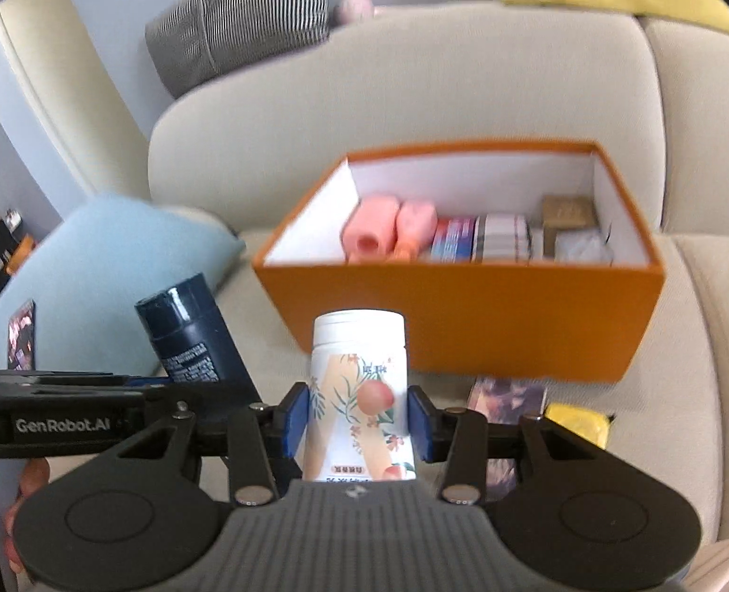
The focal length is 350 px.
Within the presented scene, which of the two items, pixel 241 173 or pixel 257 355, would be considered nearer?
pixel 257 355

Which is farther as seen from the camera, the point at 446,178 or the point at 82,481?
the point at 446,178

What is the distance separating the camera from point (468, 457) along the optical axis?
6.8 centimetres

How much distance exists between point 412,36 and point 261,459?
0.481m

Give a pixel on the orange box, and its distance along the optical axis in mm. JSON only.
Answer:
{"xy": [459, 317], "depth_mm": 232}

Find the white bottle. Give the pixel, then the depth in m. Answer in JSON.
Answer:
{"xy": [360, 392], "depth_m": 0.118}

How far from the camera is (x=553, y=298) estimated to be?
0.193 metres

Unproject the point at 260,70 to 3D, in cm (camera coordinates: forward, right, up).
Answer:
(45.7, -16.2, 36.1)

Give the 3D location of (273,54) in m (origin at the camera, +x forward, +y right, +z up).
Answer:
(0.444, -0.140, 0.381)

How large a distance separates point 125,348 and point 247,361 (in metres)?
0.177

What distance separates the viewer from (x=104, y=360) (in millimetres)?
352

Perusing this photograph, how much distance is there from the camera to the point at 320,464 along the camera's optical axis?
11.1 centimetres

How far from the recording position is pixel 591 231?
0.915 ft

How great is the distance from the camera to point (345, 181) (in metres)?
0.390

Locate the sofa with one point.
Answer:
(690, 350)

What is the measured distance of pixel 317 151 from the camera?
491 mm

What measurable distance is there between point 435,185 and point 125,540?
0.403 metres

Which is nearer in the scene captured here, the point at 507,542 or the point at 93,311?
the point at 507,542

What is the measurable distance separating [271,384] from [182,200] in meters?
0.512

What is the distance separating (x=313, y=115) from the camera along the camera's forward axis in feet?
1.519
